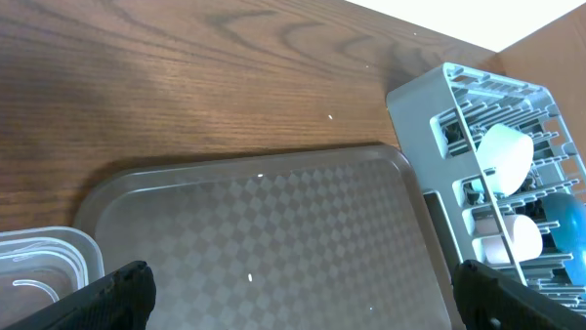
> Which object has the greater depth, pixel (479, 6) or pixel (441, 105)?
pixel (479, 6)
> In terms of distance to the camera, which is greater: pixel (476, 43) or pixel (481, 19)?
pixel (476, 43)
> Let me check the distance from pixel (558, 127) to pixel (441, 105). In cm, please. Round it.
47 centimetres
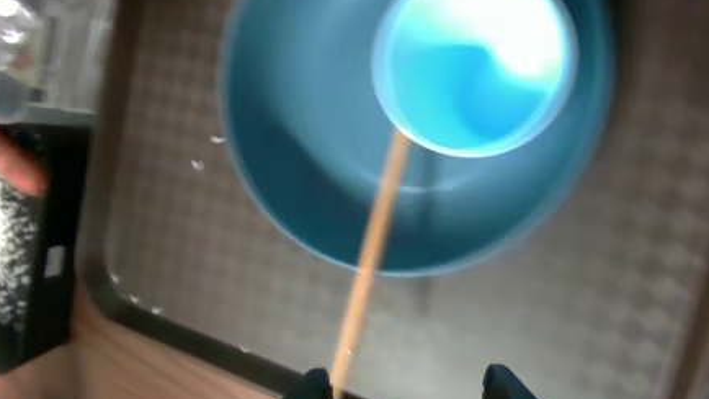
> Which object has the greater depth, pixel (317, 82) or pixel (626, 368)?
pixel (317, 82)
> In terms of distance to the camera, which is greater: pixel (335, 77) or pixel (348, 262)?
pixel (335, 77)
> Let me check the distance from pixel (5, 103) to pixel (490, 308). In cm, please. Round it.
31 centimetres
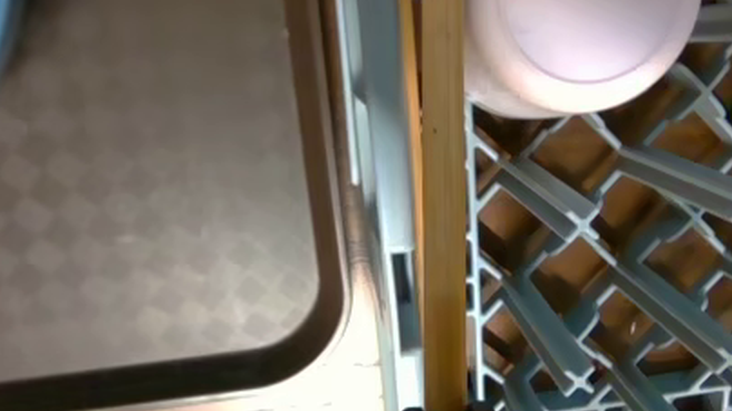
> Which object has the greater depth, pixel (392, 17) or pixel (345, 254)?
pixel (345, 254)
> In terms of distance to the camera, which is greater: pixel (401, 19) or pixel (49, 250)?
pixel (49, 250)
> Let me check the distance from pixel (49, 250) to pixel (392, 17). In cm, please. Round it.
19 centimetres
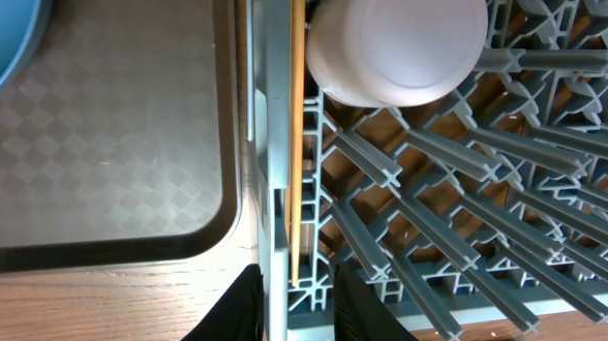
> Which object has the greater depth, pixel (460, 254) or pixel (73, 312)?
pixel (73, 312)
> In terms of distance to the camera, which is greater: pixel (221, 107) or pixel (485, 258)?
pixel (485, 258)
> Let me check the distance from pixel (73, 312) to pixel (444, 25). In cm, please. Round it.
31 centimetres
